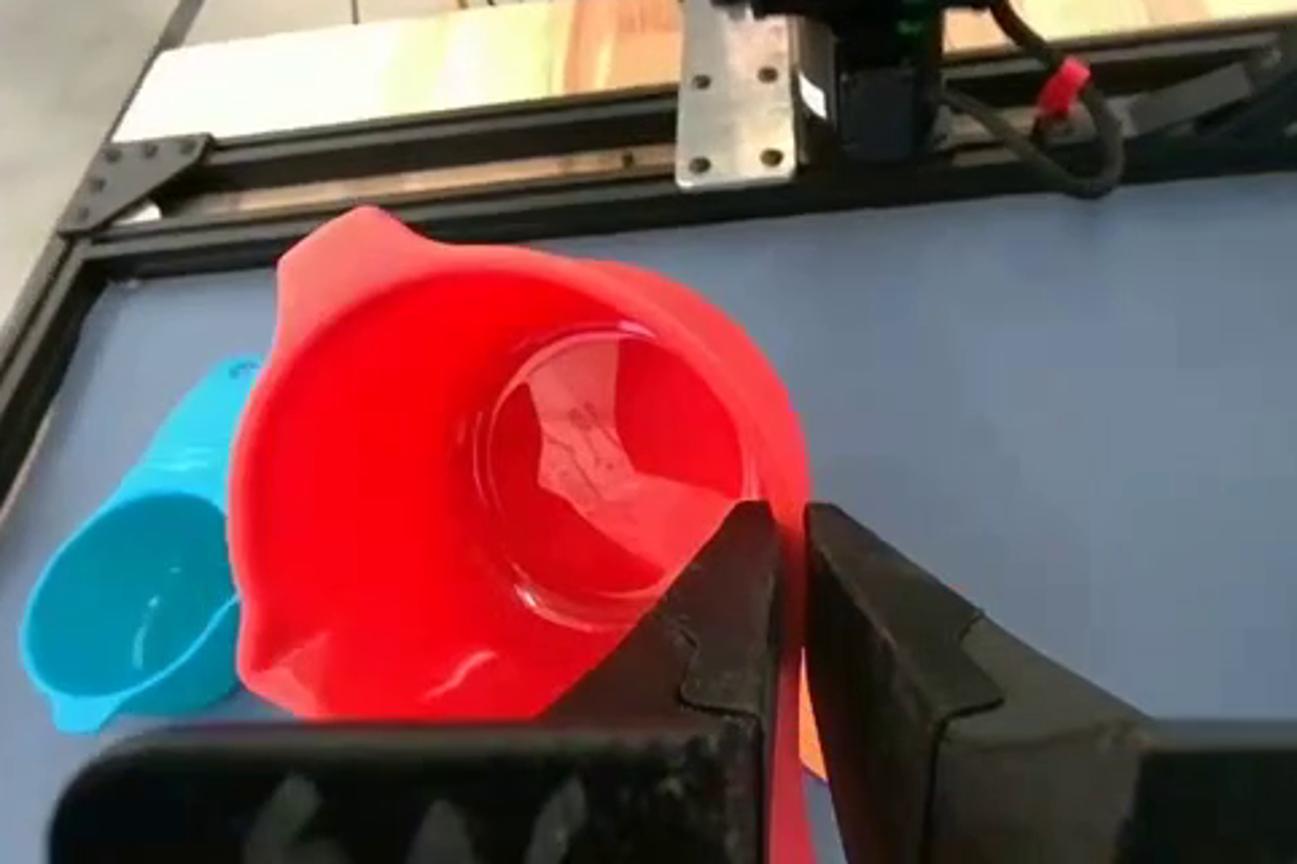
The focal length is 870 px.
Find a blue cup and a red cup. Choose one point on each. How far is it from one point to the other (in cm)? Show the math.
Blue cup: pixel (130, 623), depth ≈ 29.6 cm
Red cup: pixel (520, 418), depth ≈ 14.8 cm
Gap in the image plane ≈ 18.3 cm
Depth gap = 29.6 - 14.8 = 14.8 cm
Straight-line distance = sqrt(gap in the image plane^2 + depth gap^2) = sqrt(18.3^2 + 14.8^2) = 23.5 cm
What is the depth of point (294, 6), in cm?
212.1
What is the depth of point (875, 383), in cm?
32.2
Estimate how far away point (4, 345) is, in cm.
37.1
